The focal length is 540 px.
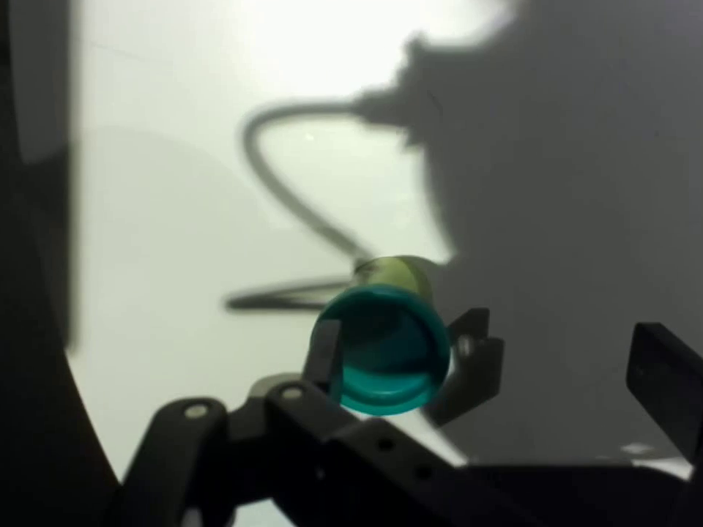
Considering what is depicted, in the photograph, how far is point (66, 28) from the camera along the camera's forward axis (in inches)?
8.90

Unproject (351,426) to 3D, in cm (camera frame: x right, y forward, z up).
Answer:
(0.0, 9.7, -2.9)

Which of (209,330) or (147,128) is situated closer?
(147,128)

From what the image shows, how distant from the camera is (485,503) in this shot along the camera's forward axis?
7.4 cm

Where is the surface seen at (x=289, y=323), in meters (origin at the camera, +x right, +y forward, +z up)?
(-0.030, 0.262, -0.029)

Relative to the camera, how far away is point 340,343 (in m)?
0.144

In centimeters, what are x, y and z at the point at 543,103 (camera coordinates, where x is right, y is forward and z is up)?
(7.6, 20.8, 6.3)

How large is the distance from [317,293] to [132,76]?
121mm

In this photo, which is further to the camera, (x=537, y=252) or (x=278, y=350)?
(x=278, y=350)

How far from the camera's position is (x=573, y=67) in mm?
202

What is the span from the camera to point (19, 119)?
0.800 ft

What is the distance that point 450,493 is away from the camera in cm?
7.8

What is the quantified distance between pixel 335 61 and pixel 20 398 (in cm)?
24.4

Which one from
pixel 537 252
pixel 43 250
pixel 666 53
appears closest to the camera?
pixel 666 53

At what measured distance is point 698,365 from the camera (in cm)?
12.3

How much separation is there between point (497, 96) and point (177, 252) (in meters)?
0.159

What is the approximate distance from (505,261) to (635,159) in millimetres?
66

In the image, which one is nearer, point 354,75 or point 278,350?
point 354,75

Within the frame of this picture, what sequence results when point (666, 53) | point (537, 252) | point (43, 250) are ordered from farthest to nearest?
point (43, 250) → point (537, 252) → point (666, 53)

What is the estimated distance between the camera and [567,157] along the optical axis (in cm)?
21.4

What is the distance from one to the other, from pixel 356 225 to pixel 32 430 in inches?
8.58

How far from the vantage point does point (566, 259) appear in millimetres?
230

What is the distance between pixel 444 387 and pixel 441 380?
71mm
